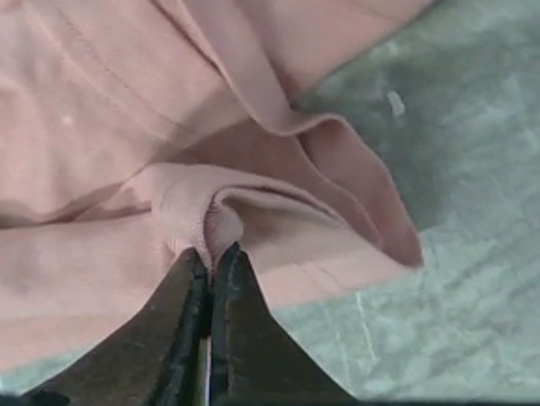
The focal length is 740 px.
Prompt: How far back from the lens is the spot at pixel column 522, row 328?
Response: It's 22 centimeters away.

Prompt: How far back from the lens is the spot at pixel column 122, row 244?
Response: It's 22 centimeters away.

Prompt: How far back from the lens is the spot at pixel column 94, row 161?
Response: It's 21 centimeters away.

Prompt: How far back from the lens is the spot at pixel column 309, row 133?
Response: It's 21 centimeters away.

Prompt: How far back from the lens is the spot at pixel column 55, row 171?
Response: It's 21 centimeters away.

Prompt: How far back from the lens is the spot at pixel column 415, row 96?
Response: It's 20 centimeters away.

